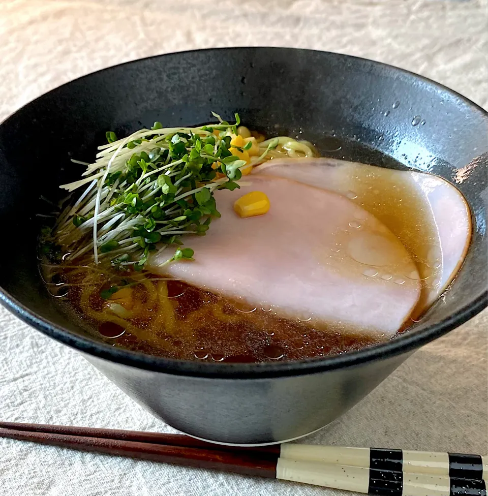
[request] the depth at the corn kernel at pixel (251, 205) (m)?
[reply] 0.253m
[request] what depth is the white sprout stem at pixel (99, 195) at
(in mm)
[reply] 246mm
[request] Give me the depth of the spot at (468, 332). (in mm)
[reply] 261mm
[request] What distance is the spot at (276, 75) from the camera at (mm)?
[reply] 294mm
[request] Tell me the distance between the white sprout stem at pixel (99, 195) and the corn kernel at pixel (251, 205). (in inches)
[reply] 1.9in
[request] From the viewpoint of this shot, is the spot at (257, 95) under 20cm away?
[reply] No
